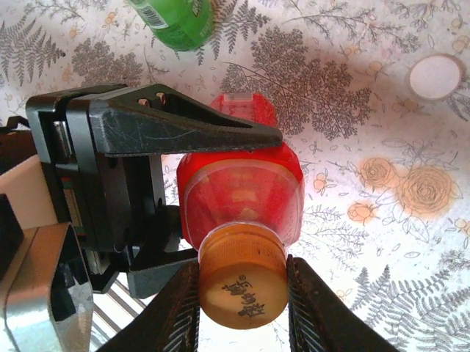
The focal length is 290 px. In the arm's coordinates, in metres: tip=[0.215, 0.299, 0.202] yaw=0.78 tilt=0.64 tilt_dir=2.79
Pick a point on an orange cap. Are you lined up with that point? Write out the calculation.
Orange cap: at (242, 281)
Spot straight below the gripper: (242, 274)
Offset right in the picture ~ 0.002 m
Offset up in the picture ~ -0.001 m
Picture right, in the arm's axes = (cos(yaw), sin(yaw)) = (cos(0.78), sin(0.78)) = (0.711, 0.703)
Picture up, in the arm's axes = (-sin(yaw), cos(yaw)) = (-0.703, 0.711)
Move = offset right * picture right + offset up * picture up = 0.002 * (0.711, 0.703) + (-0.001) * (-0.703, 0.711) = (0.002, 0.001) m
Target = tip + move = (0.215, 0.299) + (0.002, 0.001) = (0.217, 0.300) m
Distance to move = sqrt(0.002**2 + 0.001**2) = 0.002 m
Lined up (within 0.02 m)? 0.002 < 0.02, so yes
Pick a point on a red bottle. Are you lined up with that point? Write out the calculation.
Red bottle: at (242, 184)
Spot straight below the gripper: (242, 274)
Offset right in the picture ~ -0.004 m
Offset up in the picture ~ 0.031 m
Picture right, in the arm's axes = (cos(yaw), sin(yaw)) = (cos(0.78), sin(0.78)) = (0.711, 0.703)
Picture up, in the arm's axes = (-sin(yaw), cos(yaw)) = (-0.703, 0.711)
Move = offset right * picture right + offset up * picture up = -0.004 * (0.711, 0.703) + 0.031 * (-0.703, 0.711) = (-0.025, 0.019) m
Target = tip + move = (0.215, 0.299) + (-0.025, 0.019) = (0.190, 0.318) m
Distance to move = sqrt((-0.025)**2 + 0.019**2) = 0.031 m
Lined up (within 0.02 m)? 0.031 >= 0.02, so no
